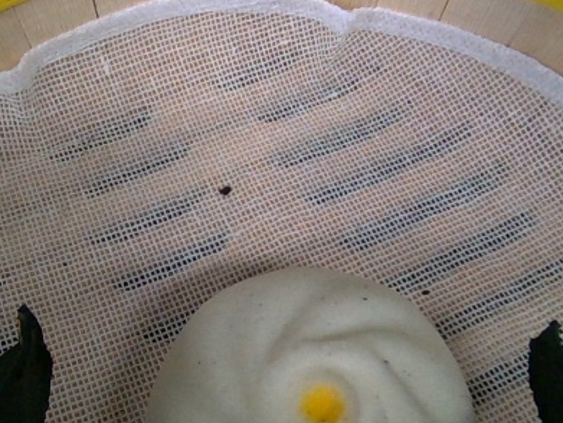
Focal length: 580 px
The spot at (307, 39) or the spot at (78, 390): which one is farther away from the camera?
The spot at (307, 39)
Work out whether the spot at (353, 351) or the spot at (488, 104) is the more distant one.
The spot at (488, 104)
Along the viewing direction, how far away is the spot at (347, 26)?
About 0.146 m
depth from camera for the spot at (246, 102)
About 0.149 m
